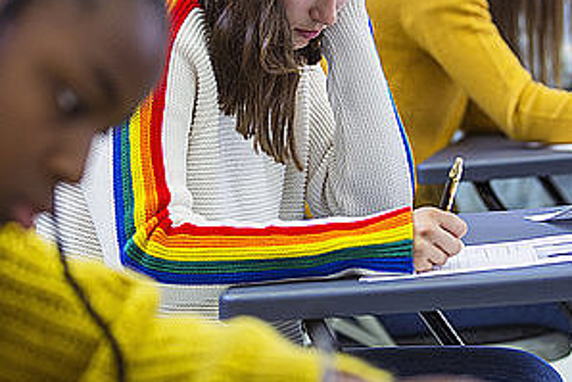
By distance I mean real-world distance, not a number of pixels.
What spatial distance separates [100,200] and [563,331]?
0.82m

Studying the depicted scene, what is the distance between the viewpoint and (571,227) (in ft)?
5.88

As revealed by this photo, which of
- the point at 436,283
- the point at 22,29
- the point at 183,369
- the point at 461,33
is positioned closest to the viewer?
the point at 22,29

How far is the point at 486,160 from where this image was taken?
2416mm

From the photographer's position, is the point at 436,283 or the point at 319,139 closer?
the point at 436,283

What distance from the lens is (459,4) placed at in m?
2.63

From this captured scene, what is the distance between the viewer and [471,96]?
2.68m

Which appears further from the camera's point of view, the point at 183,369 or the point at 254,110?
the point at 254,110

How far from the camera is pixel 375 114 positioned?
198 cm

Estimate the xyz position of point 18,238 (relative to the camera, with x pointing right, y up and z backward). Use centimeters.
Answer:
(-17, -3, -100)

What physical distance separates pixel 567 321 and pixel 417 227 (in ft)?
2.18

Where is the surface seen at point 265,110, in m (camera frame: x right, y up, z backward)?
(-0.02, 0.09, -1.80)

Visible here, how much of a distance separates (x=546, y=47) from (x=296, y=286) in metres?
1.62

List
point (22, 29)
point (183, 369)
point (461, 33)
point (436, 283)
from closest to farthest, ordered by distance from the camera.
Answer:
point (22, 29) < point (183, 369) < point (436, 283) < point (461, 33)

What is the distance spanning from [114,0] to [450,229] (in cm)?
92

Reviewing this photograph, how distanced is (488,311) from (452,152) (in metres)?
0.49

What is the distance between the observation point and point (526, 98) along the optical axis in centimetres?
263

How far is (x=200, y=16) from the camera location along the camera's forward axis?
179 centimetres

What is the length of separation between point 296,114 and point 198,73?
0.65 ft

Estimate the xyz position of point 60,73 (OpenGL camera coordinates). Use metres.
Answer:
(-0.11, 0.06, -0.76)

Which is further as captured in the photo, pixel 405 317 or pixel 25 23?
pixel 405 317

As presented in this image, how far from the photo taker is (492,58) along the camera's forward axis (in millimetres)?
2627

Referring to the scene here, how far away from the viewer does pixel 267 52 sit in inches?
69.1
